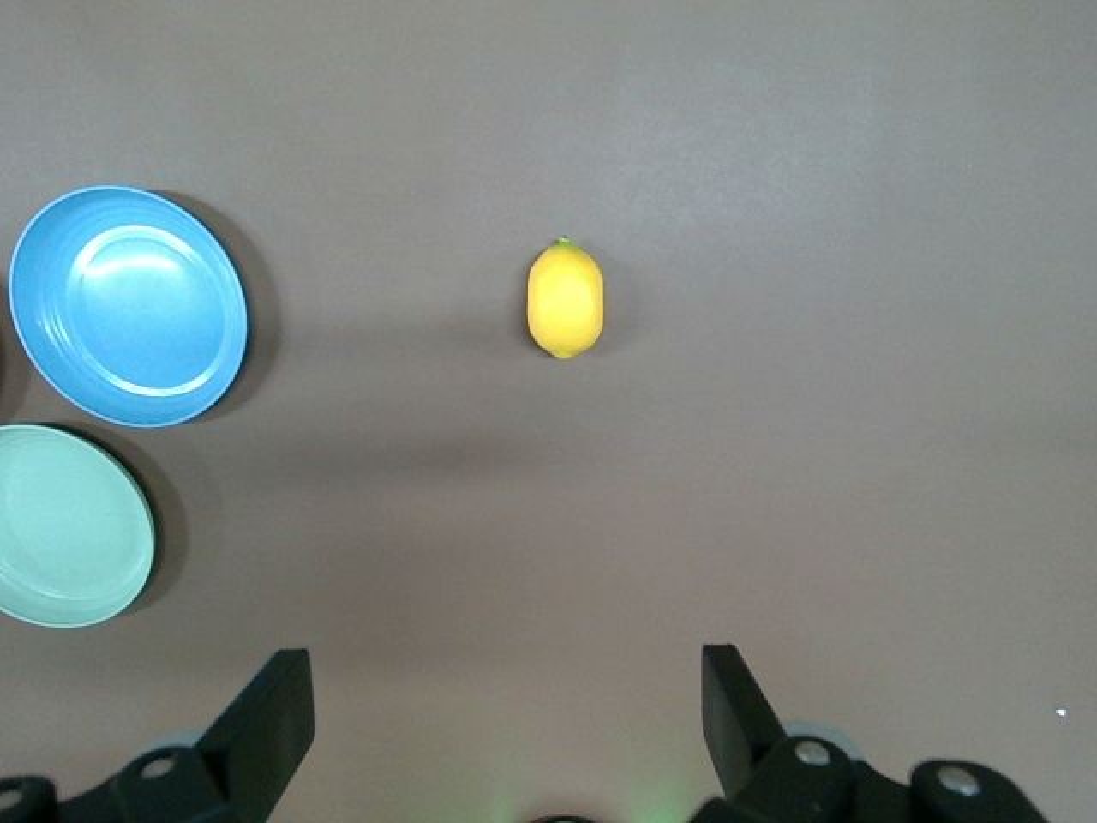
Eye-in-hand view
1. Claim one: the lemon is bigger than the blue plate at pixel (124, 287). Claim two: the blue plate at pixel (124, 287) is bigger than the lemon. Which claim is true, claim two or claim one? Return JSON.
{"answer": "claim two"}
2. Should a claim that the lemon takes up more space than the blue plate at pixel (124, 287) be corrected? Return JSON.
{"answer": "yes"}
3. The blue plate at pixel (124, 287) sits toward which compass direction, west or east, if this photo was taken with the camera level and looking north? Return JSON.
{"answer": "west"}
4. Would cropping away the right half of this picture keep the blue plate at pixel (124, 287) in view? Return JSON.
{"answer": "yes"}
